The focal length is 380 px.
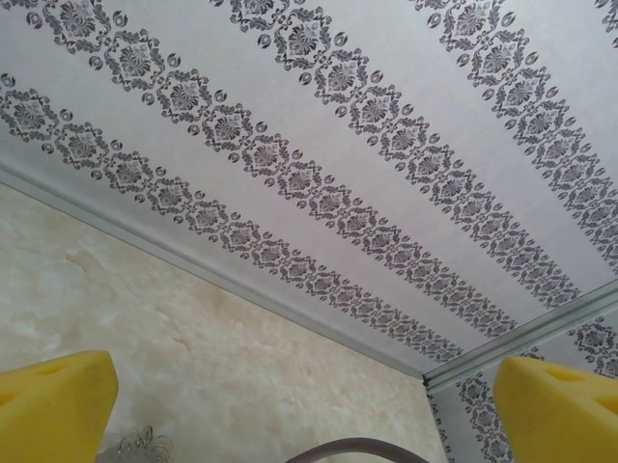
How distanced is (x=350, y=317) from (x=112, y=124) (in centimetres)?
53.0

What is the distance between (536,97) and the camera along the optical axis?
471 mm

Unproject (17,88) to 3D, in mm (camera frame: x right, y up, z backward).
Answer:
(-311, 160, -410)

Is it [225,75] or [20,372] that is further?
[225,75]

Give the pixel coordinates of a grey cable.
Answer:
(357,449)

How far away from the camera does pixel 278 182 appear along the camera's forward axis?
52.3 cm

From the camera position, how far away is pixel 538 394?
79 millimetres

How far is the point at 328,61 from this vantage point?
1.378ft

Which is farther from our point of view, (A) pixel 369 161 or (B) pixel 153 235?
(B) pixel 153 235

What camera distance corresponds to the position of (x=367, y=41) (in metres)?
0.410

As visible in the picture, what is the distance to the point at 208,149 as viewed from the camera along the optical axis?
48.1 cm

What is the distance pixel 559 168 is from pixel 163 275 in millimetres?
588

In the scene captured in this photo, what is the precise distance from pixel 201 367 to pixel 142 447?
0.116 m

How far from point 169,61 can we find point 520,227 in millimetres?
574

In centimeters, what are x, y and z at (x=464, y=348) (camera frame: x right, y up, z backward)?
(37.3, -26.2, -86.8)

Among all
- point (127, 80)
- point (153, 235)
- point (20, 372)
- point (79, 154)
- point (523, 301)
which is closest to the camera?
point (20, 372)

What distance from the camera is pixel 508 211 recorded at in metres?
0.595

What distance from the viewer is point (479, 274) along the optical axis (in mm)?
694
